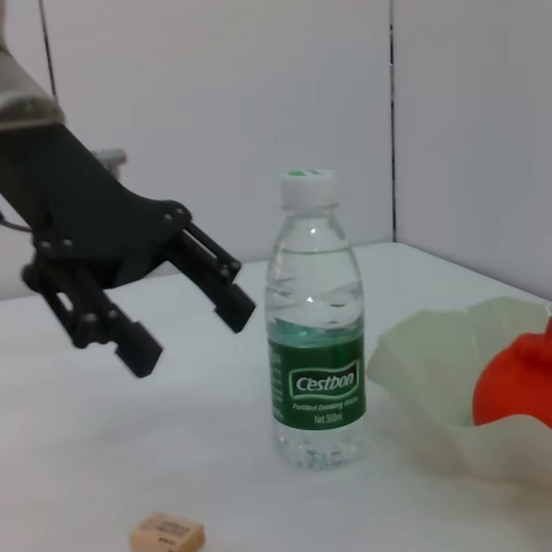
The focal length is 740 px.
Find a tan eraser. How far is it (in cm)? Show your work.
Location: (165, 537)
Edge pixels: (136, 528), (199, 548)
Apparent size = √((199 − 136)² + (548 − 528)²) = 66 px
Actual size ≈ 3.4 cm
Distance = focal length × actual size / apparent size = 740 × 3.4 / 66 = 38.1 cm
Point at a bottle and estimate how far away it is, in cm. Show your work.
Location: (312, 282)
Edge pixels: (311, 170), (317, 470)
Apparent size = √((317 − 311)² + (470 − 170)²) = 300 px
Actual size ≈ 18.0 cm
Distance = focal length × actual size / apparent size = 740 × 18.0 / 300 = 44.4 cm
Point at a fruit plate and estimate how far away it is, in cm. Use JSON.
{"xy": [428, 362], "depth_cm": 53.1}
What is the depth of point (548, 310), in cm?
56.9
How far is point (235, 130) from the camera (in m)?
0.896
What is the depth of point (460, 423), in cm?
49.2
